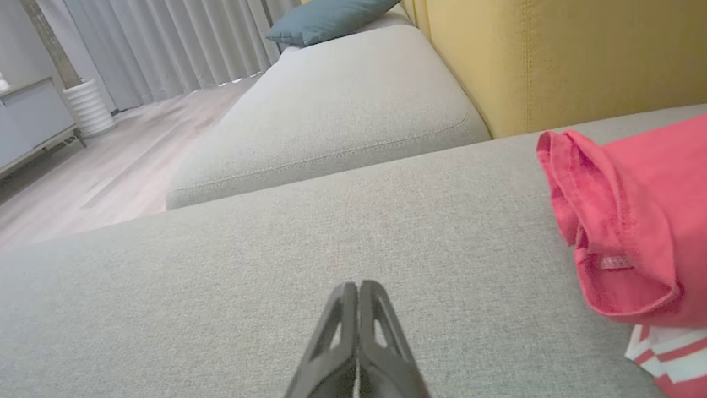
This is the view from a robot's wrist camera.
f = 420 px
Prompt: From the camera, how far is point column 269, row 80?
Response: Maybe 119.8 cm.

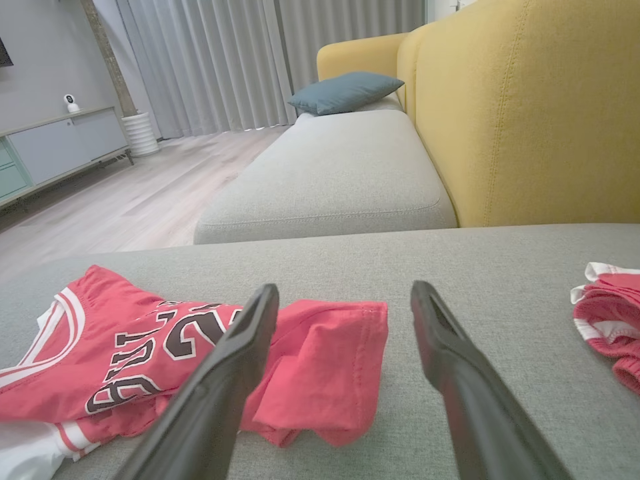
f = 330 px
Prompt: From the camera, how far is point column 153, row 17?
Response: Maybe 346.3 cm.

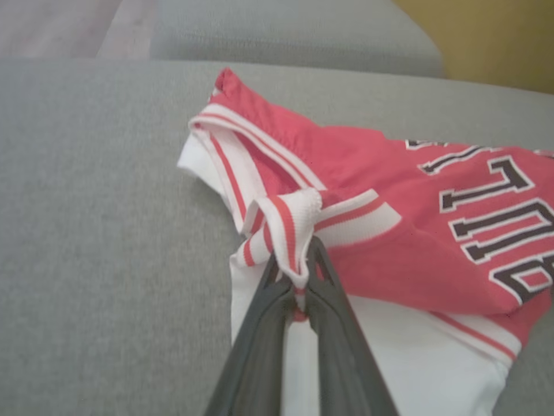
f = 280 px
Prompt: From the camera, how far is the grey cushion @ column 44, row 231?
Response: Maybe 15.3 cm.

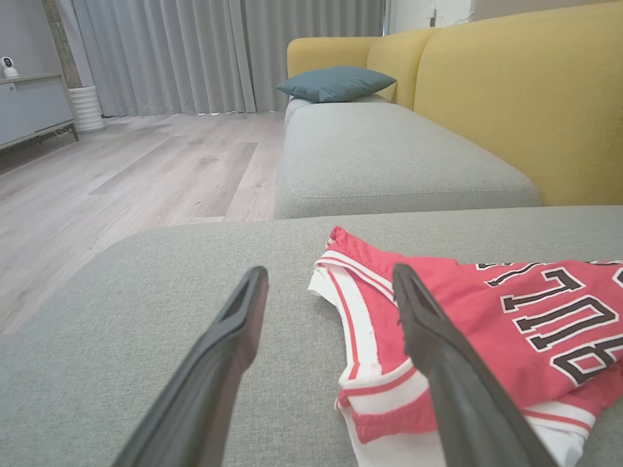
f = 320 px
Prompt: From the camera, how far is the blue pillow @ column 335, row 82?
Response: Maybe 159.5 cm.

